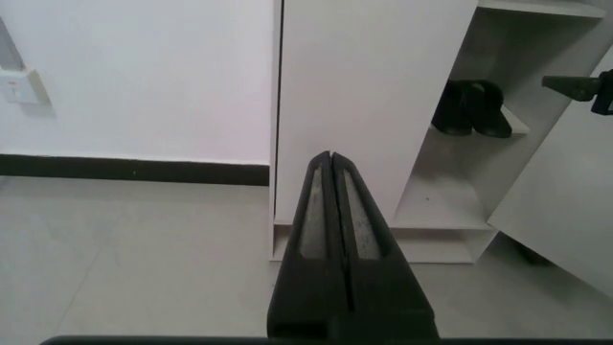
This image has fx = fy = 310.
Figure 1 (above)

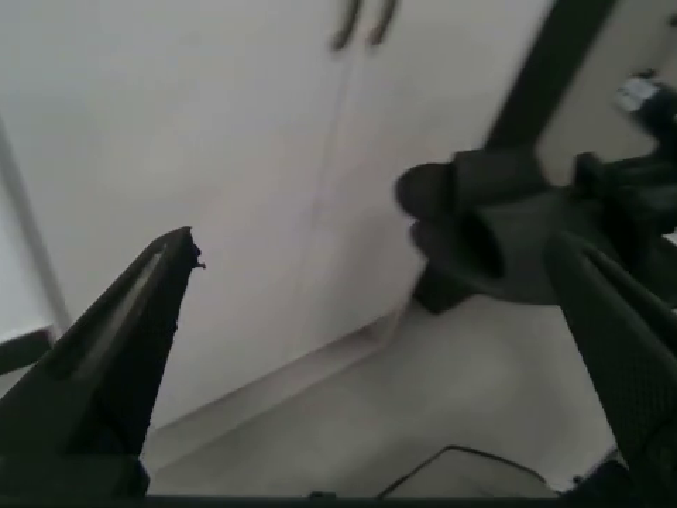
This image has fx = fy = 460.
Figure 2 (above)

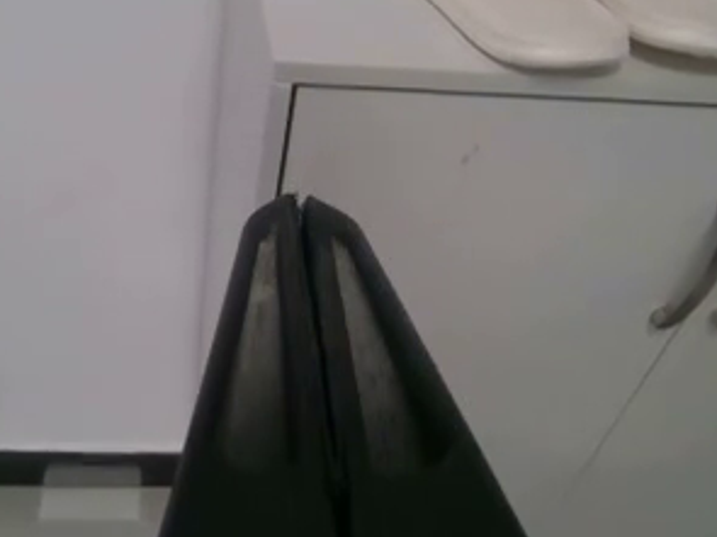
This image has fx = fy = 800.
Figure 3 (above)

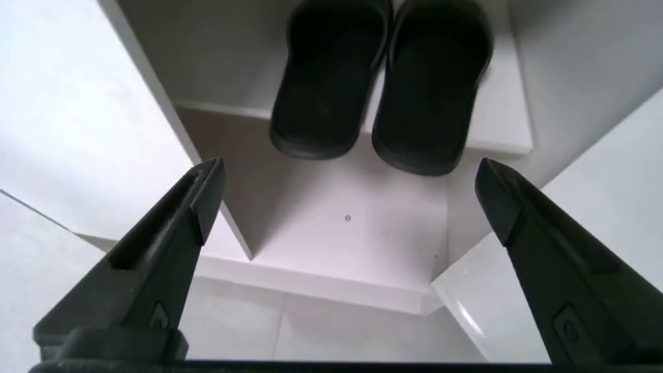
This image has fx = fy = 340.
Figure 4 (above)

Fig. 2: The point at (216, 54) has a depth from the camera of 31 cm.
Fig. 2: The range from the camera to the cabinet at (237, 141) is 36 cm.
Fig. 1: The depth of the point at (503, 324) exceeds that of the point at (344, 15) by 28 cm.
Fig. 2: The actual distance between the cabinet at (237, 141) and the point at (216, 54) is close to 7 cm.
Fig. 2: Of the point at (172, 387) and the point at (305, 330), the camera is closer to the point at (172, 387).
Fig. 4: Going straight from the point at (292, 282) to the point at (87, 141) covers 39 cm.
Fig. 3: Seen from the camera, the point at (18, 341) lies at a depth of 80 cm.
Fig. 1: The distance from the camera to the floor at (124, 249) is 71 cm.
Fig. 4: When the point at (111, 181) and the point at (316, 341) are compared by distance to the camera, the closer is the point at (111, 181).
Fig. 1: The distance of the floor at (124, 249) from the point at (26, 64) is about 46 cm.
